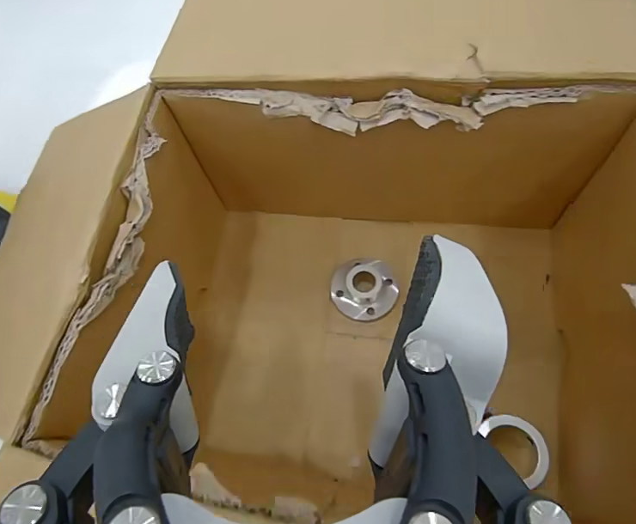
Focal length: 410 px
The point at (x=342, y=185) is how far from the camera?
[A] 0.342 m
[B] 0.184 m
[A]
From where the camera is, is the point at (x=308, y=127) the more distant one compared to the point at (x=33, y=438)?
[A] No
[B] Yes
[B]
What depth does the camera see the point at (x=81, y=291) at?
[A] 0.059 m
[B] 0.115 m
[C] 0.030 m
[D] 0.226 m
[D]
Find out if the point at (x=77, y=321) is farther than 0.1 m from the camera
[A] Yes
[B] No
[A]
Using depth, how far is the point at (x=308, y=127) from the point at (x=342, y=185)?
[A] 0.035 m
[B] 0.144 m
[C] 0.071 m
[C]
